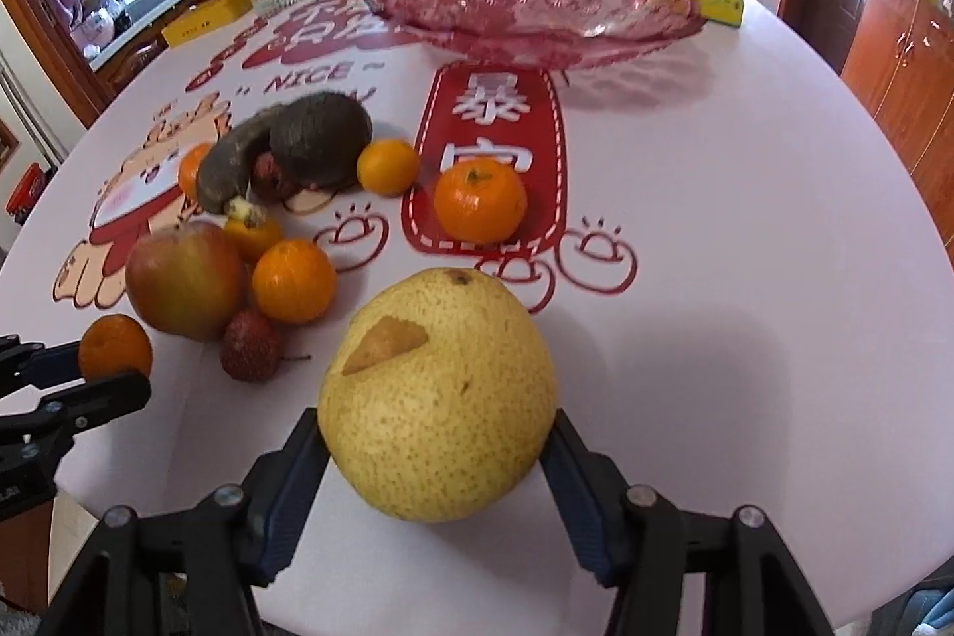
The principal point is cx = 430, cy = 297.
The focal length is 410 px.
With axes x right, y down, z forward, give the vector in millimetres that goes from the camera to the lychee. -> -81, 17, 167
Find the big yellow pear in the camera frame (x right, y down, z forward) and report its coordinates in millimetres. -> 1, 17, 91
